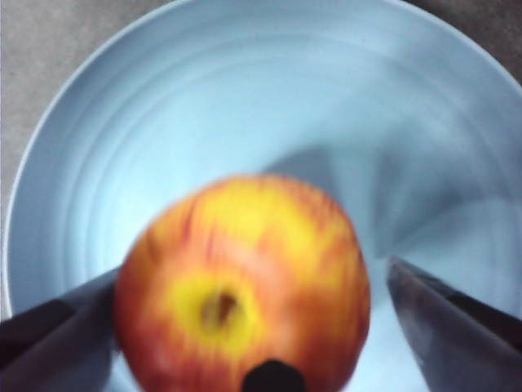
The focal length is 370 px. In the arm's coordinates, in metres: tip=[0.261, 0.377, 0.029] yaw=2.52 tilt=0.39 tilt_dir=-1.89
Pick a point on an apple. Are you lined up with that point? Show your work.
Apple: pixel (244, 302)
Where the gripper would land: (267, 265)
Gap right in the image: about 0.000 m
Gap up in the image: about 0.001 m
Image right, in the arm's axes = (cos(yaw), sin(yaw)) = (cos(2.52), sin(2.52)) = (-0.813, 0.582)
Image up, in the arm's axes = (-sin(yaw), cos(yaw)) = (-0.582, -0.813)
Move = gap right * image right + gap up * image up = 0.000 * (-0.813, 0.582) + 0.001 * (-0.582, -0.813) = (-0.001, -0.001) m
Goal = tip + move = (0.261, 0.377) + (-0.001, -0.001) = (0.260, 0.376) m
Distance to move = sqrt((-0.001)^2 + (-0.001)^2) = 0.001 m
Lined up (within 0.02 m)? 0.001 < 0.02, so yes
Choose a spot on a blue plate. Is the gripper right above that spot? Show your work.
Blue plate: pixel (244, 89)
Where the gripper would land: (267, 265)
Gap right in the image: about -0.011 m
Gap up in the image: about 0.067 m
Image right, in the arm's axes = (cos(yaw), sin(yaw)) = (cos(2.52), sin(2.52)) = (-0.813, 0.582)
Image up, in the arm's axes = (-sin(yaw), cos(yaw)) = (-0.582, -0.813)
Move = gap right * image right + gap up * image up = -0.011 * (-0.813, 0.582) + 0.067 * (-0.582, -0.813) = (-0.030, -0.061) m
Goal = tip + move = (0.261, 0.377) + (-0.030, -0.061) = (0.231, 0.316) m
Distance to move = sqrt((-0.030)^2 + (-0.061)^2) = 0.068 m
Lined up (within 0.02 m)? 0.068 >= 0.02, so no
